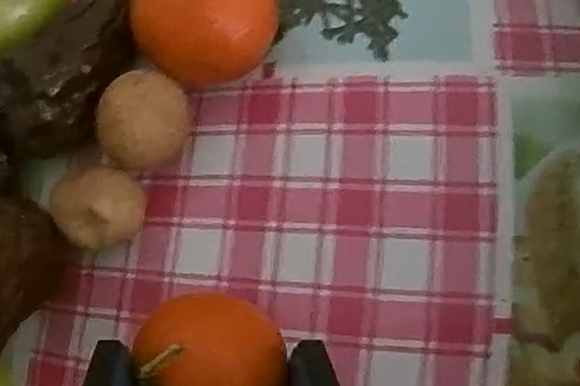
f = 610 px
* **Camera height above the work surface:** 14 cm
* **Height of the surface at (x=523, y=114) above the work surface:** 0 cm
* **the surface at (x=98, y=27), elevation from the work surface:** 2 cm
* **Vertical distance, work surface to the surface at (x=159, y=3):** 3 cm
